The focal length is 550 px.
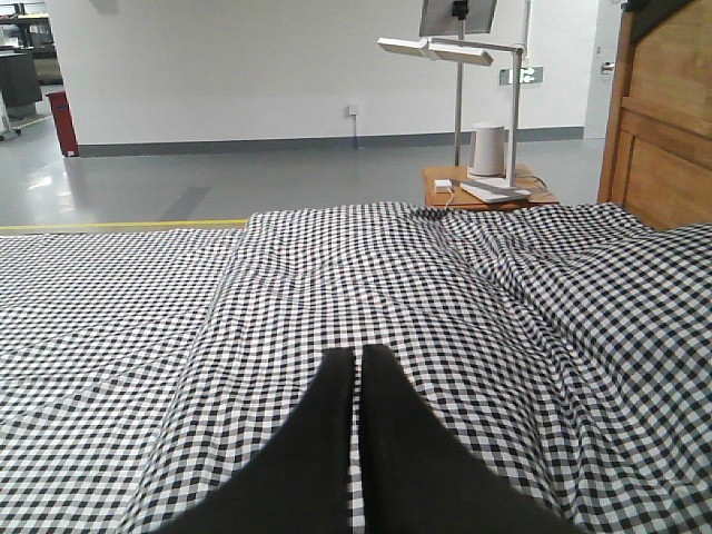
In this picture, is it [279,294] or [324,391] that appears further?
[279,294]

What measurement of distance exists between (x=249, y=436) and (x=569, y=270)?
24.10 inches

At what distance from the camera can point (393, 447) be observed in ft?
0.282

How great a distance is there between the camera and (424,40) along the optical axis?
1.554 m

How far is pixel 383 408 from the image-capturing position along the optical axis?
0.319ft

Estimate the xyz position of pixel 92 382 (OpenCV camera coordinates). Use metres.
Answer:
(-0.456, 0.225, 0.951)

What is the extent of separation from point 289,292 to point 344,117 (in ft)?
12.535

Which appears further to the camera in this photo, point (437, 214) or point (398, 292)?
point (437, 214)

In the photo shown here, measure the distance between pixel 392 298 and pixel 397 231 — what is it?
324mm

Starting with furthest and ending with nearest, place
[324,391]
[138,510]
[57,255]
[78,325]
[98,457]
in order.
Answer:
[57,255], [78,325], [98,457], [138,510], [324,391]

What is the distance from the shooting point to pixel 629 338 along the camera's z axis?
0.786 m

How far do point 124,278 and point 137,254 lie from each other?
0.522 feet

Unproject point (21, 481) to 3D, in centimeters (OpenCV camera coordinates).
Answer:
(-44.8, 30.6, 73.6)

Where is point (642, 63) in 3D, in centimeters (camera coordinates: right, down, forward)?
(67.6, -44.7, 133.5)

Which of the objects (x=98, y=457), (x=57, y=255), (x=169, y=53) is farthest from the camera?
(x=169, y=53)

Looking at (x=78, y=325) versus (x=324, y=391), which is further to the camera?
(x=78, y=325)

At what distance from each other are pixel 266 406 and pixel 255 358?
0.136m

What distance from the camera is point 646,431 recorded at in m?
0.658

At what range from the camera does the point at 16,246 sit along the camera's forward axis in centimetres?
155.2

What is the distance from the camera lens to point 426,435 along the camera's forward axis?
9.0 cm

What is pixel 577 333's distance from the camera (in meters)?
0.865

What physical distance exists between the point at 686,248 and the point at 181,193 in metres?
3.377

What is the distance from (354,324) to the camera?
35.15 inches
